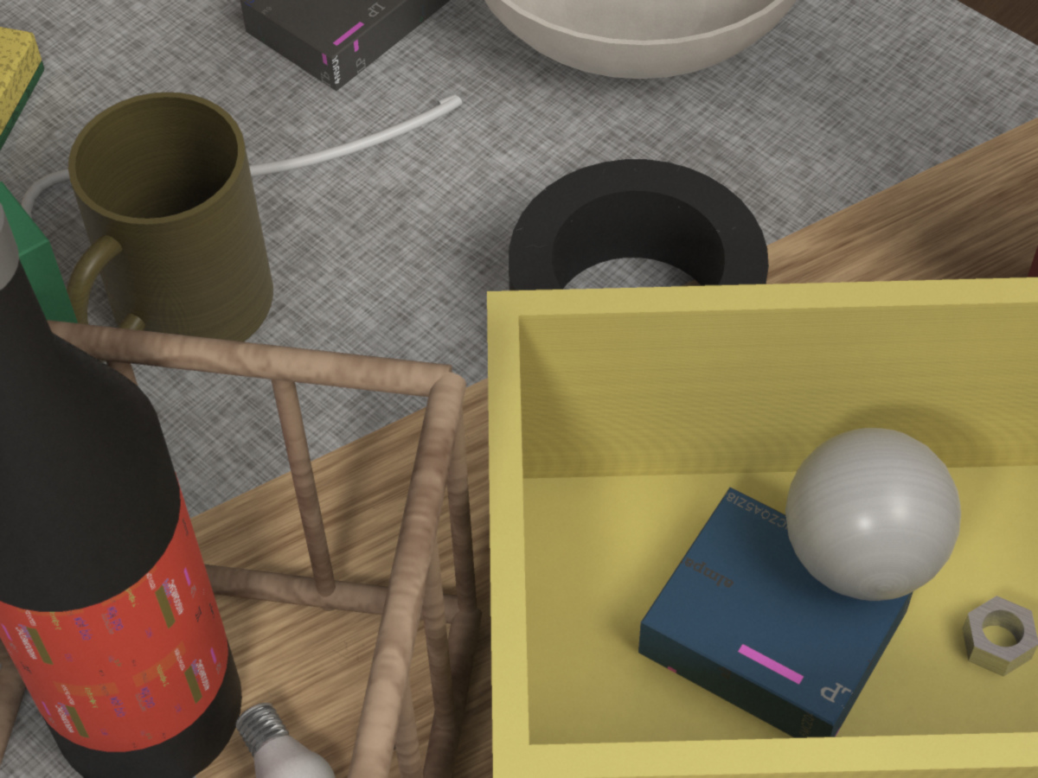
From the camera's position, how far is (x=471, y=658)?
0.751 metres

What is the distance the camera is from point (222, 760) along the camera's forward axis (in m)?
0.738

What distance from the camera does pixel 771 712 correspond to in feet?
2.398

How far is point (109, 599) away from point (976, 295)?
0.342 metres

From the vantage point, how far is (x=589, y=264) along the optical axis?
87.6 cm

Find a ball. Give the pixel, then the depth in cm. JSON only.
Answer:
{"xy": [873, 513], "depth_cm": 69.1}

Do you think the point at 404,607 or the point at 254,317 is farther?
the point at 254,317

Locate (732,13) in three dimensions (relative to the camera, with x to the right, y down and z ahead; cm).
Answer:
(11.0, -19.4, 96.3)

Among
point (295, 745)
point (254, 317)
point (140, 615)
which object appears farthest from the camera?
point (254, 317)

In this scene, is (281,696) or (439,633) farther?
(281,696)

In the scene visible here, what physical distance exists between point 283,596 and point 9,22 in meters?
0.387

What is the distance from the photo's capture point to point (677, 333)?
28.47 inches

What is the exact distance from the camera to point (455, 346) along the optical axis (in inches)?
33.58

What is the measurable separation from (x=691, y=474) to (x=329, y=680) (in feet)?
0.587

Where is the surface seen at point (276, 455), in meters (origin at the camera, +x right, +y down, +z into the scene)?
(-0.107, 0.029, 0.821)

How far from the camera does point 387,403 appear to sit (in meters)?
0.835

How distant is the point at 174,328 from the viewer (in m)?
0.830

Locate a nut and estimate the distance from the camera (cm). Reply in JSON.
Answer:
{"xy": [1004, 619], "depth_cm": 75.8}

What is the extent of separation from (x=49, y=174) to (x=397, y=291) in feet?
0.610
